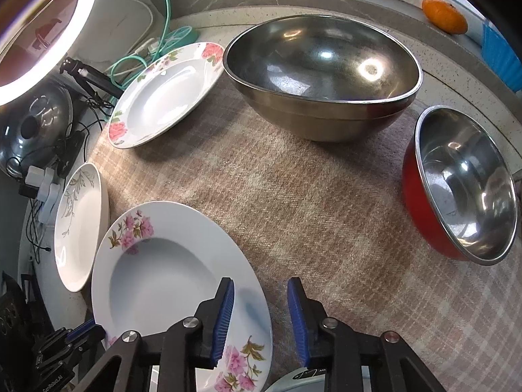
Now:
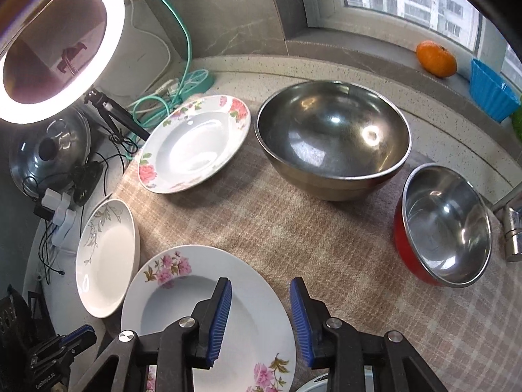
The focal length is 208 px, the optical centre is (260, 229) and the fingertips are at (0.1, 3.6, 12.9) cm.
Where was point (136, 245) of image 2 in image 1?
[104, 208]
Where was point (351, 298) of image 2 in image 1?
[347, 267]
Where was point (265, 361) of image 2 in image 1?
[236, 344]
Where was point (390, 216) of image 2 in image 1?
[397, 167]
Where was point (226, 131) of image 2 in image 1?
[202, 77]
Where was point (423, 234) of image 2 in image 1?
[438, 192]
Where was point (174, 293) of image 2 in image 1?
[140, 260]
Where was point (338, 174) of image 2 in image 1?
[330, 99]
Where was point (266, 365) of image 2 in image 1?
[238, 349]
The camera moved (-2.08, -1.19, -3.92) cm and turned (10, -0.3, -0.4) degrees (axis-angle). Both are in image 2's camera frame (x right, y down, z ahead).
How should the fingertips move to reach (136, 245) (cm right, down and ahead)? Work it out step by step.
In image 1: (104, 208)
Lens distortion: too large to triangulate
Depth by eye ≈ 22.2 cm
Right of the camera ≈ -15.1 cm
Down from the camera ≈ 1.9 cm
From the fingertips = (right, down, depth) − fingertips = (-15.1, 1.9, 22.2) − (0.1, 3.6, 12.9) = (-15.2, -1.7, 9.3) cm
Is that point where the fingertips would close? no
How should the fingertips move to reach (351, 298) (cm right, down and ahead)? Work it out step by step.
In image 1: (347, 267)
Lens distortion: too large to triangulate
Depth by eye ≈ 16.9 cm
Right of the camera ≈ 8.4 cm
Down from the camera ≈ 6.2 cm
From the fingertips = (right, down, depth) − fingertips = (8.4, 6.2, 16.9) − (0.1, 3.6, 12.9) = (8.3, 2.6, 4.0) cm
Is that point where the fingertips would close? no
